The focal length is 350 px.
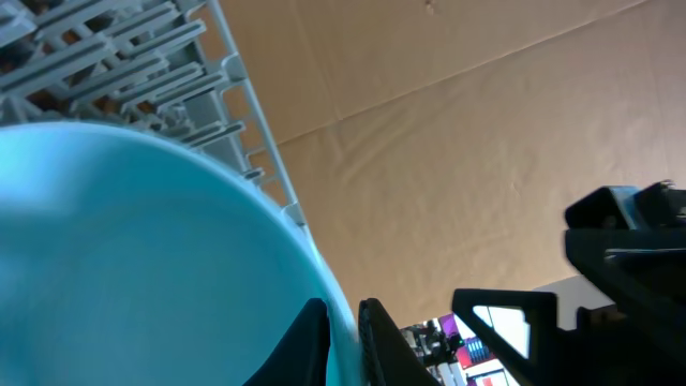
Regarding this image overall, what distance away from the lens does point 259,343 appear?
12.0 cm

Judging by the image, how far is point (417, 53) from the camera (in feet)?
1.765

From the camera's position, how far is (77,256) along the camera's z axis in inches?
4.45

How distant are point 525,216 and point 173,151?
0.603m

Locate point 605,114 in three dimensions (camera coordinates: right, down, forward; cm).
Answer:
(40.3, -12.3, 53.5)

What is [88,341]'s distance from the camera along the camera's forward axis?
11.6 cm

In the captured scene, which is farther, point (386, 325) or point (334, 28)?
point (334, 28)

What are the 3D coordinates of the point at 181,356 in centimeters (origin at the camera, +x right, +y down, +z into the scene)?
(-5.8, 5.8, 12.3)

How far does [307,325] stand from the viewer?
75 millimetres

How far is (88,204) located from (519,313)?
230mm

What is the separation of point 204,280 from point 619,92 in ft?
2.120

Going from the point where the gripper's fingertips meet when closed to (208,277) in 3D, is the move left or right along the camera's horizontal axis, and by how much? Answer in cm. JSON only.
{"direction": "left", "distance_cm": 4.5}

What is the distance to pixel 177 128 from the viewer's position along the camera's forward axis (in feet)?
1.220

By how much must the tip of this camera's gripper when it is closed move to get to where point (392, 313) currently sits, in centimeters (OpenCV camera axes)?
(8.8, 18.9, 55.1)

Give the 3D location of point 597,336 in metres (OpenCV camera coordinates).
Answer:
(0.145, 0.082, 0.199)

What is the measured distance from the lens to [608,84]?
1.720 ft

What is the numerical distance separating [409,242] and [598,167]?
12.85 inches

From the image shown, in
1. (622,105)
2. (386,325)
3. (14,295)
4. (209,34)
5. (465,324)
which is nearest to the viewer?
(386,325)

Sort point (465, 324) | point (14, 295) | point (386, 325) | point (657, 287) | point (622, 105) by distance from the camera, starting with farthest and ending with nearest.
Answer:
point (622, 105) → point (465, 324) → point (657, 287) → point (14, 295) → point (386, 325)

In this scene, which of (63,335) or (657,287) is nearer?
(63,335)

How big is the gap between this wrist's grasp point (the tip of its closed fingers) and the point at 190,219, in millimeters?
59

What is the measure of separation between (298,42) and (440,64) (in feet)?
0.739

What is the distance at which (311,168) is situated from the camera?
23.44 inches

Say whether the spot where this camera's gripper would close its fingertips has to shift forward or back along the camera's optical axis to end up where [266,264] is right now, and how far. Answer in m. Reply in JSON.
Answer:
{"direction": "forward", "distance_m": 0.018}

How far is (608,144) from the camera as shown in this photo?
1.790 feet

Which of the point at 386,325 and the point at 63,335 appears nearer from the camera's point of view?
the point at 386,325

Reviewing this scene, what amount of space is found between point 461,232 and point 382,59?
31.6 centimetres
